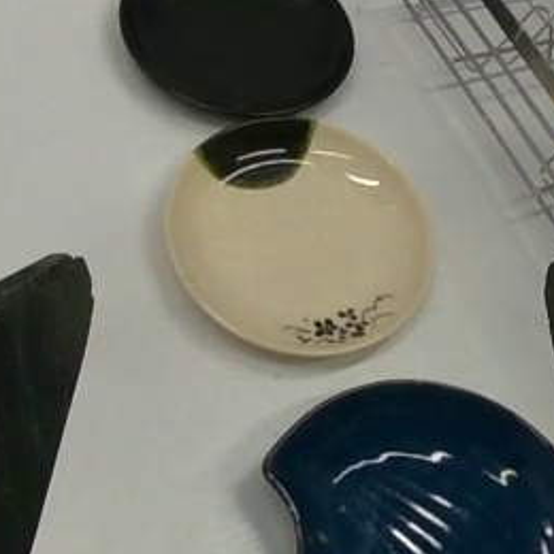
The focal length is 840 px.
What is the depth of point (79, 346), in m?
0.146
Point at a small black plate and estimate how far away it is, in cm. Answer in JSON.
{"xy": [229, 24], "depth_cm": 54.4}
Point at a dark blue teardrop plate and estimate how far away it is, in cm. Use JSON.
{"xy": [446, 538], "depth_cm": 38.0}
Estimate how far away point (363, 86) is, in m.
0.553
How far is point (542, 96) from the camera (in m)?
0.595
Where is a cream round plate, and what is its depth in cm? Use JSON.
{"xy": [299, 239], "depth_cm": 47.1}
